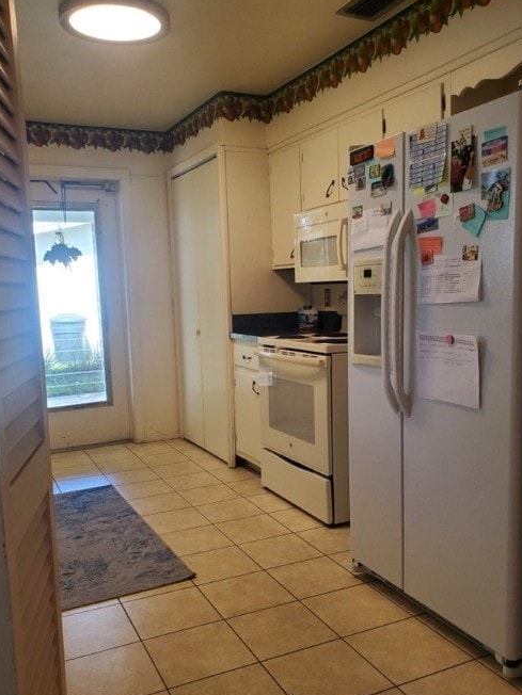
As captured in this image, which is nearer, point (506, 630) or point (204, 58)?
point (506, 630)

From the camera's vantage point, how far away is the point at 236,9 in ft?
9.27

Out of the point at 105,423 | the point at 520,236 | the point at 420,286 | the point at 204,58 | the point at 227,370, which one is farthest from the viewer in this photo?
the point at 105,423

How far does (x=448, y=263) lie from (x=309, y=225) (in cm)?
173

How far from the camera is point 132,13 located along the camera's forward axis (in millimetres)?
2781

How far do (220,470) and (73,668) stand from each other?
90.6 inches

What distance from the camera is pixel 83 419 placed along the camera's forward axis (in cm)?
506

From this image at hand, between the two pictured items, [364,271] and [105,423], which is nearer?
[364,271]

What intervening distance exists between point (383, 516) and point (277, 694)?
0.81 m

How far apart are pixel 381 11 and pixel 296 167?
1.14 m

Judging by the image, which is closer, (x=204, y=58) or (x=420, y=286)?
(x=420, y=286)

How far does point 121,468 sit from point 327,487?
6.19ft

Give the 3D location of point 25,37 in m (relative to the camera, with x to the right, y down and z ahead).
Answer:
(-1.17, -1.54, 3.02)

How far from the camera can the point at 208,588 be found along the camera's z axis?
8.44ft

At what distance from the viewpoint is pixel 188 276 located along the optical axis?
15.9 ft

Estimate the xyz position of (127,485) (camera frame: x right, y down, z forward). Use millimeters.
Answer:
(-902, 935, 4017)

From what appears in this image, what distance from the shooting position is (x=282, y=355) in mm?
3458

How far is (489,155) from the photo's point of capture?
1.88 metres

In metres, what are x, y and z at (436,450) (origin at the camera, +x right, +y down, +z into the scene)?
(0.62, 0.36, 2.12)

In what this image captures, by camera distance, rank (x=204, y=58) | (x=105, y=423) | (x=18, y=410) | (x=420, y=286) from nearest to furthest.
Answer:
1. (x=18, y=410)
2. (x=420, y=286)
3. (x=204, y=58)
4. (x=105, y=423)

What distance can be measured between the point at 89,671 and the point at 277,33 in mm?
3002

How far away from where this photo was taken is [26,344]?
3.86 feet

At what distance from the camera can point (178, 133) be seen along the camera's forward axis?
480 cm
